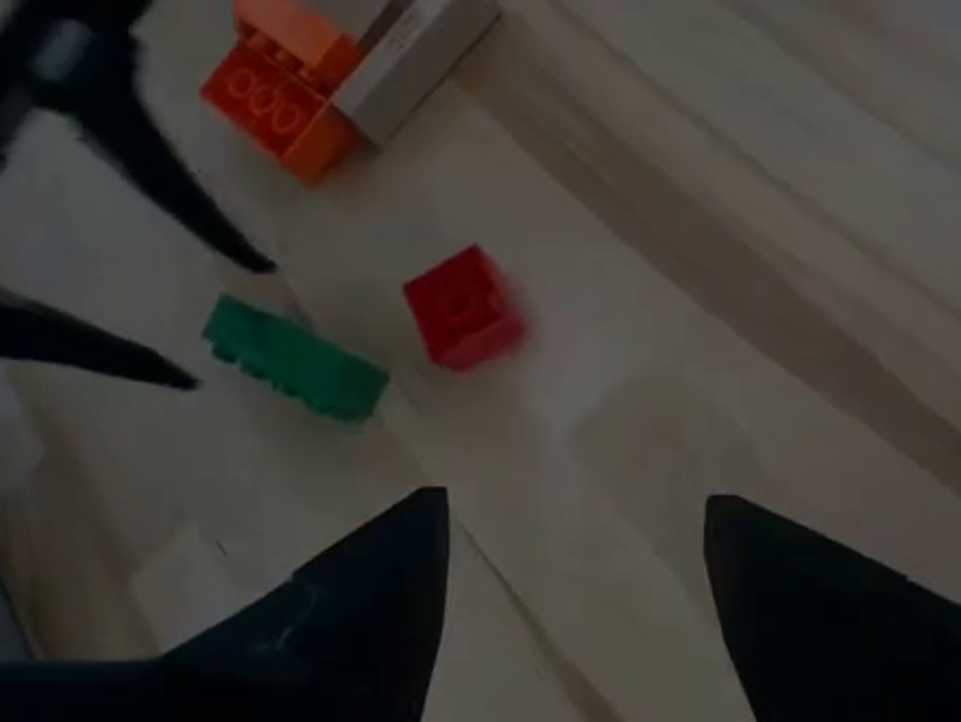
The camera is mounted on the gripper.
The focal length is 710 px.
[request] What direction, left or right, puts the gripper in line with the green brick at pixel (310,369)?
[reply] Hmm, left.
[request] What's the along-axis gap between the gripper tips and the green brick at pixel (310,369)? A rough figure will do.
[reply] 0.14 m.
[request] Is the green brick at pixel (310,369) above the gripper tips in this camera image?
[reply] Yes.
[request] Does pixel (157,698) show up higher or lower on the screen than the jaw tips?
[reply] Pixel (157,698) is lower in the camera image.
